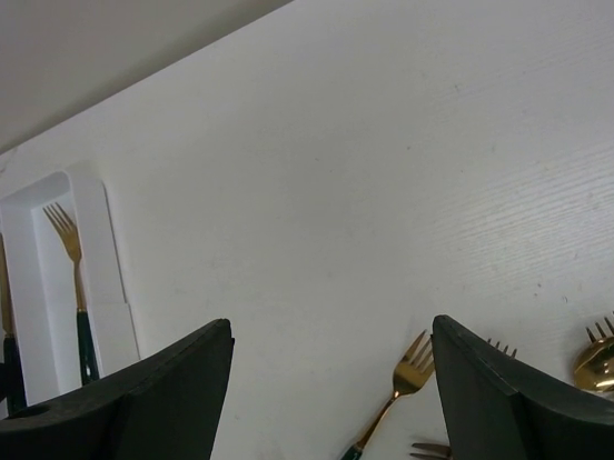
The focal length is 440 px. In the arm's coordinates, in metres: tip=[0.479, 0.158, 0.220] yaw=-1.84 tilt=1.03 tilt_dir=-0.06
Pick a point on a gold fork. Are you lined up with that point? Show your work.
Gold fork: at (413, 371)
Where the gripper would land if it went straight down: (425, 324)
Offset right in the image ≈ -0.010 m
Offset up in the image ≈ -0.034 m
Image right, in the arm's axes = (cos(yaw), sin(yaw)) = (cos(-1.84), sin(-1.84)) = (-0.266, -0.964)
Image up, in the arm's axes = (-sin(yaw), cos(yaw)) = (0.964, -0.266)
Move = offset right × image right + offset up × image up = -0.010 × (-0.266, -0.964) + (-0.034) × (0.964, -0.266) = (-0.030, 0.019) m
Goal = tip + move = (0.479, 0.158) + (-0.030, 0.019) = (0.449, 0.177) m
Length of the move = √((-0.030)² + 0.019²) = 0.036 m
Lined up (within 0.02 m)? 0.036 ≥ 0.02, so no
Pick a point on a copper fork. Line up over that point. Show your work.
Copper fork: at (61, 221)
Where the gripper would land if it went straight down: (425, 324)
Offset right in the image ≈ -0.349 m
Offset up in the image ≈ 0.105 m
Image right, in the arm's axes = (cos(yaw), sin(yaw)) = (cos(-1.84), sin(-1.84)) = (-0.266, -0.964)
Image up, in the arm's axes = (-sin(yaw), cos(yaw)) = (0.964, -0.266)
Move = offset right × image right + offset up × image up = -0.349 × (-0.266, -0.964) + 0.105 × (0.964, -0.266) = (0.194, 0.309) m
Goal = tip + move = (0.479, 0.158) + (0.194, 0.309) = (0.673, 0.467) m
Length of the move = √(0.194² + 0.309²) = 0.365 m
Lined up before the move (within 0.02 m)? 0.365 ≥ 0.02, so no
